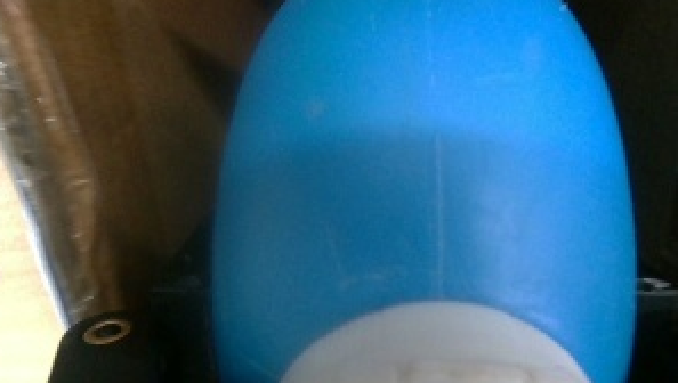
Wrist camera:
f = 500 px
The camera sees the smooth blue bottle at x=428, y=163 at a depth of 6.5 centimeters.
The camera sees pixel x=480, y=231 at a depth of 6.4 centimeters.
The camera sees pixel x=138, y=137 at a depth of 8.0 centimeters.
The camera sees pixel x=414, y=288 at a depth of 6.4 centimeters.
